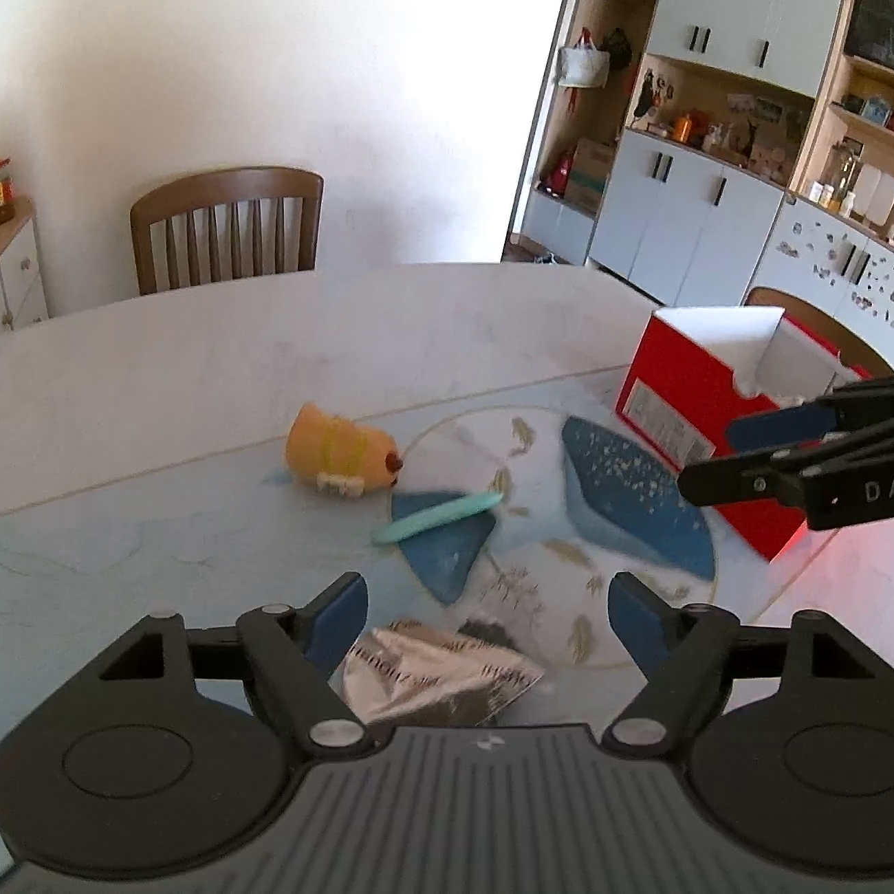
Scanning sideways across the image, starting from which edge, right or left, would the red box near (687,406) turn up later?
left
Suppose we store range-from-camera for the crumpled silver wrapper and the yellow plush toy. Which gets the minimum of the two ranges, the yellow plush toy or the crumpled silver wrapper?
the crumpled silver wrapper
